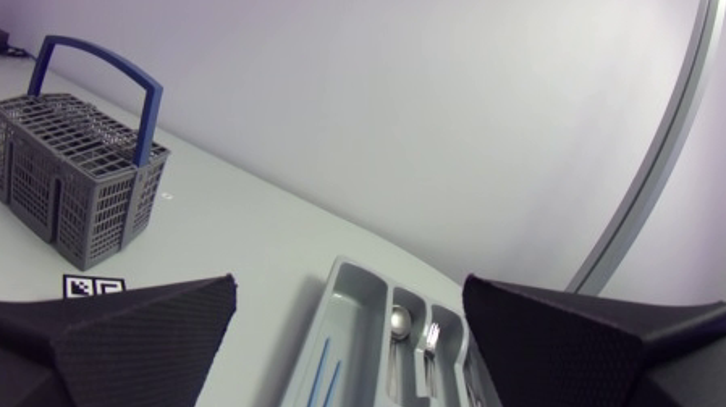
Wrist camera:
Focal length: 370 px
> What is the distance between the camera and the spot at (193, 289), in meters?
0.076
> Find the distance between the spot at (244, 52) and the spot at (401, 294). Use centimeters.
59.8
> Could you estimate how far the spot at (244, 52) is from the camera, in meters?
0.731
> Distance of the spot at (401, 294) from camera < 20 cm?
No.
